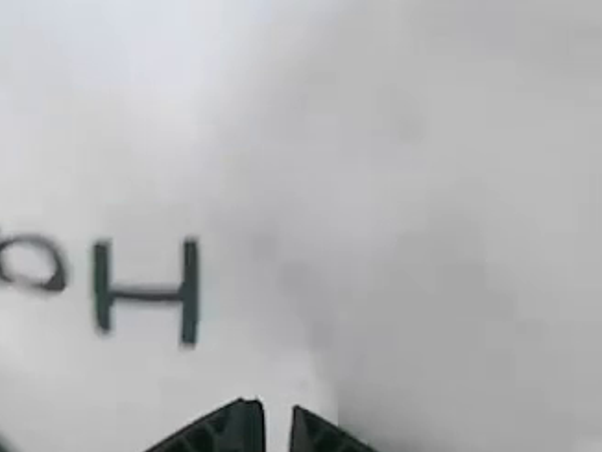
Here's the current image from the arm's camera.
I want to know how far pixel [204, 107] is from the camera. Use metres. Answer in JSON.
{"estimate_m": 0.163}
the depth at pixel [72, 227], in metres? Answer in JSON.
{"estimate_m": 0.170}
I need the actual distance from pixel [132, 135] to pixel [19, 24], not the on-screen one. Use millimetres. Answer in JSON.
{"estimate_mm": 28}
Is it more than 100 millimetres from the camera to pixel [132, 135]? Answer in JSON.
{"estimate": true}
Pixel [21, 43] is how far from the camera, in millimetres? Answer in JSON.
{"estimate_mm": 163}
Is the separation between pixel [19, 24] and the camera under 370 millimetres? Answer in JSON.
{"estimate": true}
